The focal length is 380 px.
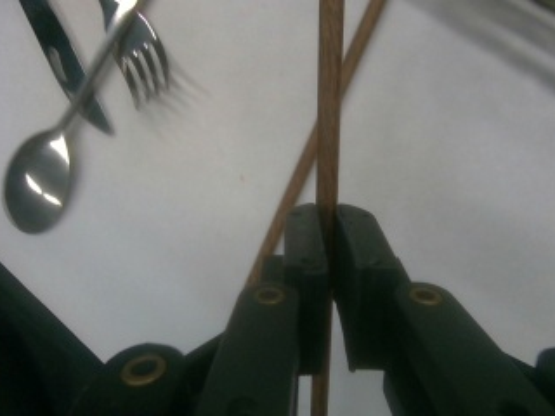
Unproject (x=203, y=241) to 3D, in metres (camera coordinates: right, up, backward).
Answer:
(-0.033, -0.015, -0.172)

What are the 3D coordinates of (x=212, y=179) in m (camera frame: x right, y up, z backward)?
(-0.029, 0.013, -0.174)

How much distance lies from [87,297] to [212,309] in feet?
0.204

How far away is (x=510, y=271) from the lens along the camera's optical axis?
0.144 m

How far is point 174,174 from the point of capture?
0.178m

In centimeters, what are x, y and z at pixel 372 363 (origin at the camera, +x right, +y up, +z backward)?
(1.8, -3.0, -7.1)

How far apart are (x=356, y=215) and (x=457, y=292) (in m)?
0.086

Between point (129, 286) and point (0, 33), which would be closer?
point (129, 286)

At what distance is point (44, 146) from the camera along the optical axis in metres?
0.194

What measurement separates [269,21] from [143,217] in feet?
0.360

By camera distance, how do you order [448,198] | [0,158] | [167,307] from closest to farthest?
1. [448,198]
2. [167,307]
3. [0,158]

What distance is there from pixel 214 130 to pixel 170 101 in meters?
0.027

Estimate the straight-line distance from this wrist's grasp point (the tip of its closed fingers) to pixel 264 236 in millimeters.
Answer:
58

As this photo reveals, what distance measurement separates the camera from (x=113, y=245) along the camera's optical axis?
18.0 cm

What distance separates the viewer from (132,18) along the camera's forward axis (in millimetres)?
191

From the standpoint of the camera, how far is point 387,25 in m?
0.165

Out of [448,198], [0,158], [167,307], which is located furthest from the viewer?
[0,158]

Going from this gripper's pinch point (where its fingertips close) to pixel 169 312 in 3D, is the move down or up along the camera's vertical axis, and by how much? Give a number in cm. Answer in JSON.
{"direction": "down", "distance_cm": 4.1}

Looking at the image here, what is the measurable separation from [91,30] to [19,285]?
0.133 meters

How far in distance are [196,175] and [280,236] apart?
0.048 m

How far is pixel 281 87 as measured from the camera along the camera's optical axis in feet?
0.565

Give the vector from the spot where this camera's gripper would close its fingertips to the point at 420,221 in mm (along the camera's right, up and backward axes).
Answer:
(46, 1, -41)

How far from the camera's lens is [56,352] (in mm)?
180

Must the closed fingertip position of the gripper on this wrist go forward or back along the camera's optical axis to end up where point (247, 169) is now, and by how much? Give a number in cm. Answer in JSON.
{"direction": "forward", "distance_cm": 5.9}

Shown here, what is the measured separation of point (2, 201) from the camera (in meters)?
0.196

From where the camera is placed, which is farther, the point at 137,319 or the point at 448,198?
the point at 137,319

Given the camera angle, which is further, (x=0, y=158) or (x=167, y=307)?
(x=0, y=158)
